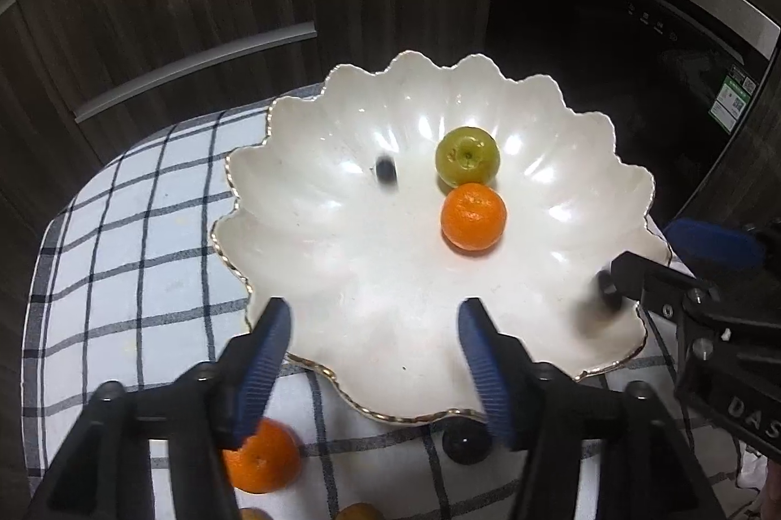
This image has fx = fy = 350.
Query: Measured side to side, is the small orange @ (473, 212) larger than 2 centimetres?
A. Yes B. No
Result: A
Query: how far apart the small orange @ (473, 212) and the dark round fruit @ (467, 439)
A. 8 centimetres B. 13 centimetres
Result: B
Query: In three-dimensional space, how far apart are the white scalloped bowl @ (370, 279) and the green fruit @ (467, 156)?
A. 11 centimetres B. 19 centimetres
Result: A
